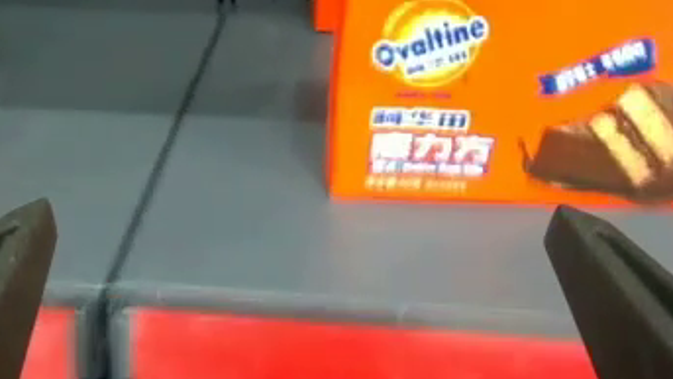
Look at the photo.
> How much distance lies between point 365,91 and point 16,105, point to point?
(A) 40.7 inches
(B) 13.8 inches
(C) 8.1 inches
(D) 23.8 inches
(C)
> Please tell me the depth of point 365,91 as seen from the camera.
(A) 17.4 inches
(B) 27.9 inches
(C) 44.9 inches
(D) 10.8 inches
(D)
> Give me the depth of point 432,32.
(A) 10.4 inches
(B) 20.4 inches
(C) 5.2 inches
(A)
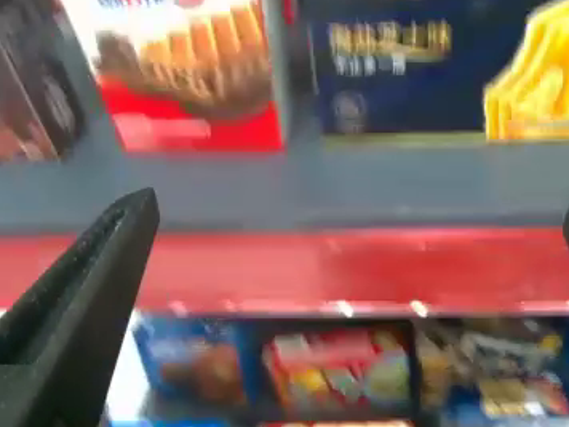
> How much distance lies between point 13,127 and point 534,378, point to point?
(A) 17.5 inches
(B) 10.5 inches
(A)
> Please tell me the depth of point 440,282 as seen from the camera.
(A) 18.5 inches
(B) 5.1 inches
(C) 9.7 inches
(C)
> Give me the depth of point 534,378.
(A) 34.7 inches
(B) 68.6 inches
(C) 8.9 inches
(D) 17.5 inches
(D)
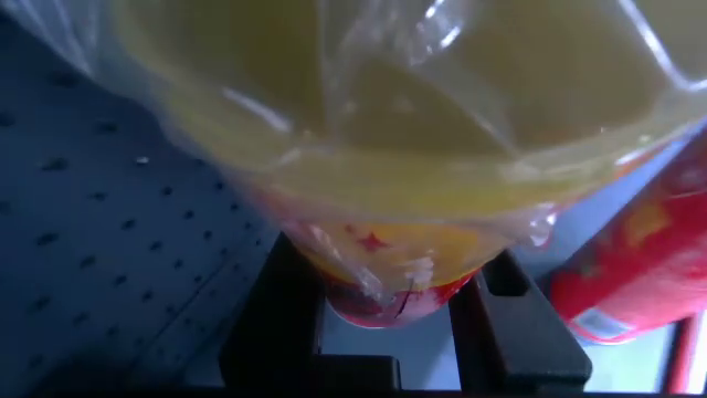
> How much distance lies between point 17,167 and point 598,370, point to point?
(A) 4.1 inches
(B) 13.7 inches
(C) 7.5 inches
(B)
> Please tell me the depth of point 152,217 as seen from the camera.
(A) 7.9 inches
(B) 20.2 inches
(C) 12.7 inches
(A)
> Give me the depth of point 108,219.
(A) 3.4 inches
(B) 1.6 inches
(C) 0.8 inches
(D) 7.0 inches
(D)
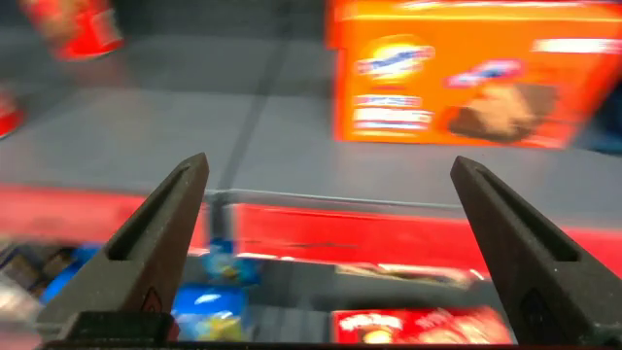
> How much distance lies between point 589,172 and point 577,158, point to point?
0.6 inches.
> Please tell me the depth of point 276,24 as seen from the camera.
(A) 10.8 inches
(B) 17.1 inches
(B)
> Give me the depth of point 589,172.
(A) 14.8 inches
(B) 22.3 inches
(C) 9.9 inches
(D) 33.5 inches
(C)
